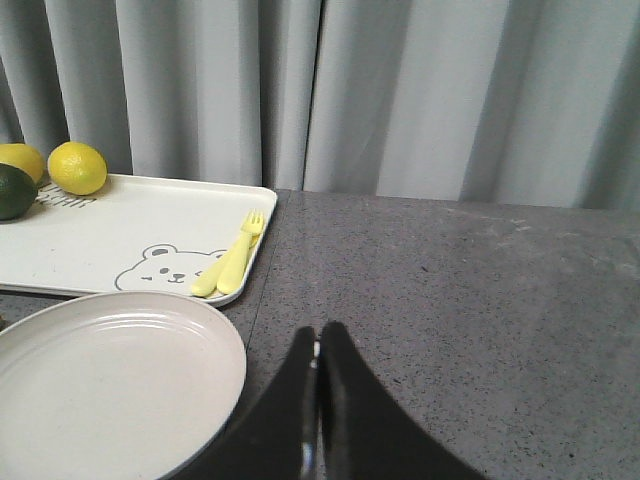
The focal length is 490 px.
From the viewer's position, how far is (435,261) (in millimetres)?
561

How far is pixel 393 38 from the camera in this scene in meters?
0.64

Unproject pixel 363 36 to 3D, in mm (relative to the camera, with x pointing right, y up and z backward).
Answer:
(59, 244, -630)

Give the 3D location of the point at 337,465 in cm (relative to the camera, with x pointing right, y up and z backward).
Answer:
(0.3, -3.4, -7.1)

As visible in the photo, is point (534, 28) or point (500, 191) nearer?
point (534, 28)

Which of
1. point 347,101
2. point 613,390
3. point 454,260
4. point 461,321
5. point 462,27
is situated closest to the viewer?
point 613,390

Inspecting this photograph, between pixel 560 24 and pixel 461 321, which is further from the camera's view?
pixel 560 24

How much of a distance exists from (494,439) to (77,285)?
1.281ft

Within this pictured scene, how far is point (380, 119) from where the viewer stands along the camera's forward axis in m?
0.70

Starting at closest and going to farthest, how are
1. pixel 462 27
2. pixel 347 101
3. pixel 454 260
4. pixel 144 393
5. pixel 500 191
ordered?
pixel 144 393 → pixel 454 260 → pixel 462 27 → pixel 347 101 → pixel 500 191

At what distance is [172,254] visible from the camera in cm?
53.5

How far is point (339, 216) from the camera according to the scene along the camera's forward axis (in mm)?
648

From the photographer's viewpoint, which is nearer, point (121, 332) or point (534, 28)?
point (121, 332)

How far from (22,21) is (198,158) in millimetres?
282

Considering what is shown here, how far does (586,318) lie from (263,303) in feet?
1.02

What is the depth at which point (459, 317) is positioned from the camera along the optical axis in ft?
1.55

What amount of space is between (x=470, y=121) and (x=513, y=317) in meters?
0.30

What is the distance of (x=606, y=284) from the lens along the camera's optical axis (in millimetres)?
537

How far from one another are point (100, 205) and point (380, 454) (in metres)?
0.64

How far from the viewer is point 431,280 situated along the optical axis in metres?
0.53

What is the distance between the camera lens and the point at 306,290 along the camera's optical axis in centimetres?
49.5

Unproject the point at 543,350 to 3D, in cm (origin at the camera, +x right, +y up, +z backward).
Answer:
(19.9, -10.7, -43.6)

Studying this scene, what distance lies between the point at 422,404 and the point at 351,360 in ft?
1.01
